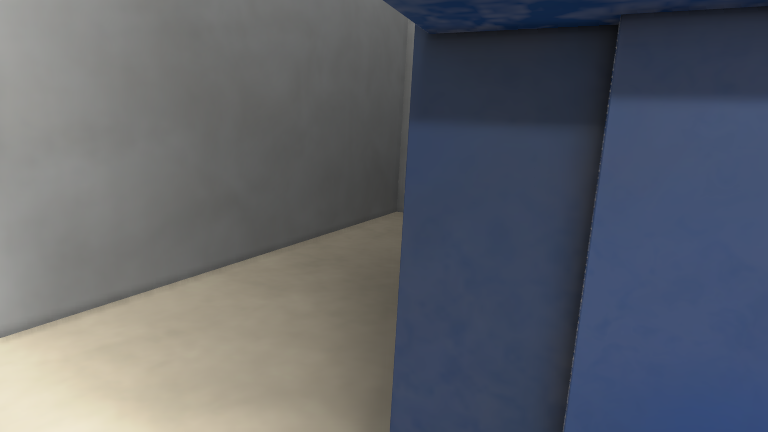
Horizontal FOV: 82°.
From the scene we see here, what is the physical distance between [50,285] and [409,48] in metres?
2.720

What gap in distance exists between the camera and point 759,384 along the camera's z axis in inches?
17.26

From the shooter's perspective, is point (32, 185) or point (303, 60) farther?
point (303, 60)

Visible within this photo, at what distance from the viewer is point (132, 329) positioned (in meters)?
1.233

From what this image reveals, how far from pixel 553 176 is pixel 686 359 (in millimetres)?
238

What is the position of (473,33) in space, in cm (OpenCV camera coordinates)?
(11.1, -22.7, 54.7)

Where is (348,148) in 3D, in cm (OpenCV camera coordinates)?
(-21.5, -40.8, 266.7)

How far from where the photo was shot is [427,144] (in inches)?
23.28

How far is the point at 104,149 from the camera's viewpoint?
4.363 ft

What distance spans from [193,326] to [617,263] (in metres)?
1.161

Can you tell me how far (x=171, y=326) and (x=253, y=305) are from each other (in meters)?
0.260

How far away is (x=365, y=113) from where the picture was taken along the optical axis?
2.810 m

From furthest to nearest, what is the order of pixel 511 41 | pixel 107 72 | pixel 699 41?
pixel 107 72 → pixel 511 41 → pixel 699 41

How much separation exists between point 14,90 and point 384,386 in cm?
117.2

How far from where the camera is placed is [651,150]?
1.477 ft

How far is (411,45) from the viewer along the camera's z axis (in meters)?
3.248

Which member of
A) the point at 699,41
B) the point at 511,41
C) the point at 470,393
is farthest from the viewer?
the point at 470,393

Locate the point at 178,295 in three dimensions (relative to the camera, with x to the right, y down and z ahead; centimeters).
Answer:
(-70.0, 27.1, 150.1)

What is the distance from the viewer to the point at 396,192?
342.9 centimetres

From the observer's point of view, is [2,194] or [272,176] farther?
[272,176]

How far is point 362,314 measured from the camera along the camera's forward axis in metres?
1.425

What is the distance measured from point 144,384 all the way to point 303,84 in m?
1.591

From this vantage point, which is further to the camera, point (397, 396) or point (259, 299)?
point (259, 299)
